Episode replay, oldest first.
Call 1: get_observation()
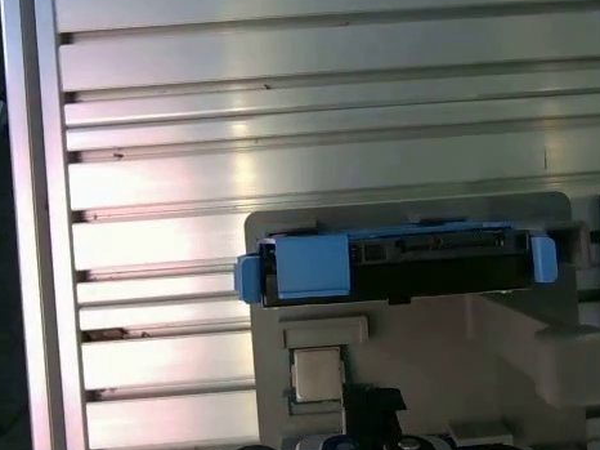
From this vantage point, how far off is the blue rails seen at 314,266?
18.3 cm
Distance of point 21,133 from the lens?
35.0 cm
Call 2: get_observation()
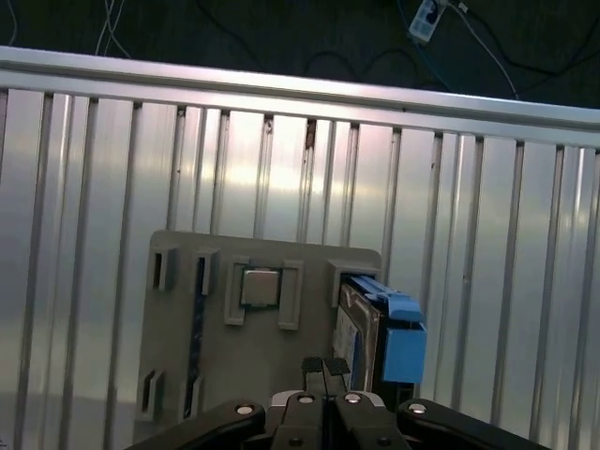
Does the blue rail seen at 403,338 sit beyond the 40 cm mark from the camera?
no
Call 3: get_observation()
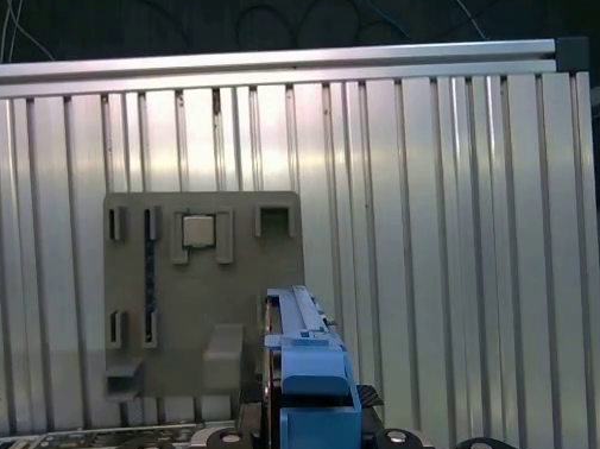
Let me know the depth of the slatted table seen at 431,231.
52.7 cm
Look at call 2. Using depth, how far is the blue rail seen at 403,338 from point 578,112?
31.8 cm
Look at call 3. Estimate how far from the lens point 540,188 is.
53.7 cm
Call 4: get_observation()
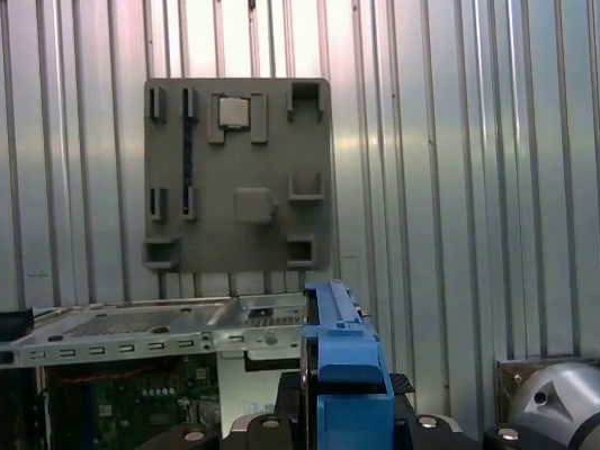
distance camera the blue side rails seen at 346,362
12.5 cm
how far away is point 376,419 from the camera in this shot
12.0 cm
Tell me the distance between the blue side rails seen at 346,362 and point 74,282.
47.0 cm
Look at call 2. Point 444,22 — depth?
120.1 cm
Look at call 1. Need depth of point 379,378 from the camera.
33.4 cm
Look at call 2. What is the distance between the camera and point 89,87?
33.4 cm
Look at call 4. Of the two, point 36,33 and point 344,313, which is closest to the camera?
point 344,313
